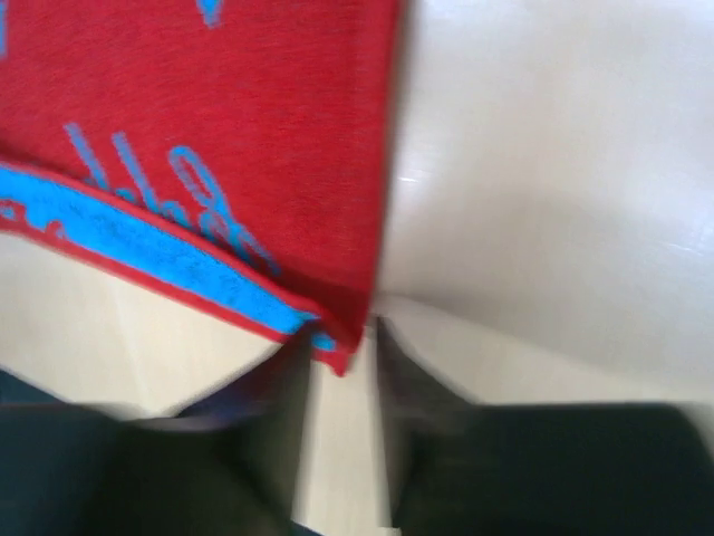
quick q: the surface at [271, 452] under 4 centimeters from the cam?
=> Nope
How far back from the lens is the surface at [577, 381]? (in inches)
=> 6.0 inches
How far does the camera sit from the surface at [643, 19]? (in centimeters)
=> 10.3 centimeters
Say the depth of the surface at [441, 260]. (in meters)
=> 0.154 meters
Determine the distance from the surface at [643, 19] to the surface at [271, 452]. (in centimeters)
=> 12.7 centimeters
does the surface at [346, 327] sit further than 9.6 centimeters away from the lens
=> Yep
